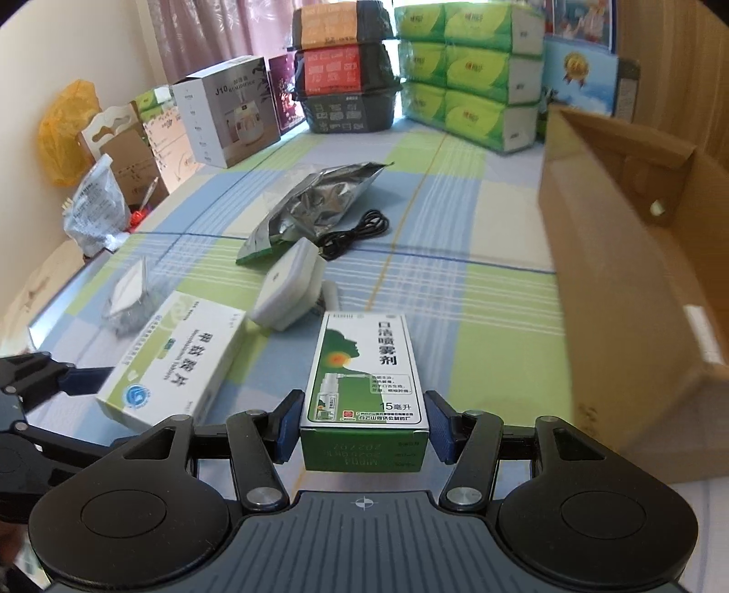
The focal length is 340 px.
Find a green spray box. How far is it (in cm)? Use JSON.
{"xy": [363, 414], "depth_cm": 12.3}
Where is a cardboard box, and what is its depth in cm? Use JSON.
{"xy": [223, 101], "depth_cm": 45.7}
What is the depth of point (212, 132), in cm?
48.7
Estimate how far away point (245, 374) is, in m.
0.251
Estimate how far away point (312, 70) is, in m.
0.481
